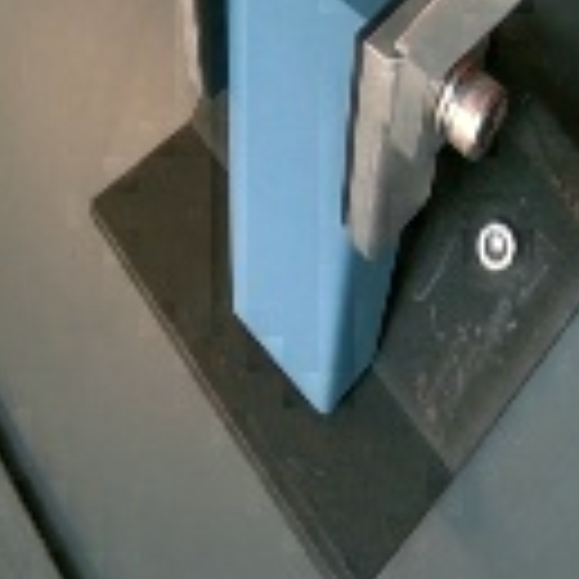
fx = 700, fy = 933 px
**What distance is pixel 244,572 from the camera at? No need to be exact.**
0.25 meters

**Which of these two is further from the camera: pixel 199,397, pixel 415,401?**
pixel 199,397

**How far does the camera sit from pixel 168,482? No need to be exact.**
0.26 meters

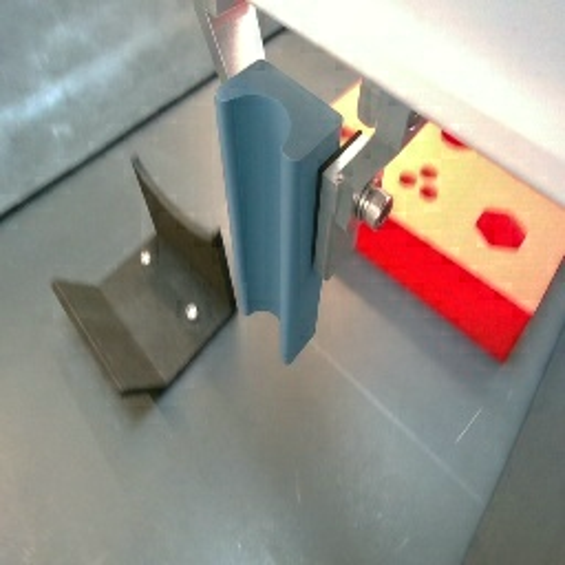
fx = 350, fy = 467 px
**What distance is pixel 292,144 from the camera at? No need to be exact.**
0.11 meters

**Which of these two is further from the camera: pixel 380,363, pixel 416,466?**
pixel 380,363

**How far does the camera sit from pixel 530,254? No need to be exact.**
0.25 meters

